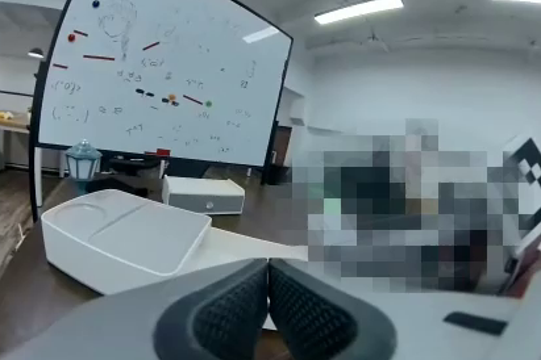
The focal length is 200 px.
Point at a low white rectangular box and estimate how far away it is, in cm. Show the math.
Location: (204, 196)
Endpoints: (162, 194), (243, 198)
Apparent size = sqrt((243 - 162)**2 + (198 - 194)**2) = 81 px
Real size ~ 25.8 cm
Distance = focal length * real size / apparent size = 200 * 25.8 / 81 = 63.7 cm
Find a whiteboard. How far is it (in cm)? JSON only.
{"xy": [158, 63], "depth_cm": 77.1}
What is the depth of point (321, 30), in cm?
342.3
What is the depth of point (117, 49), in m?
0.65
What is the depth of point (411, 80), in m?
2.71
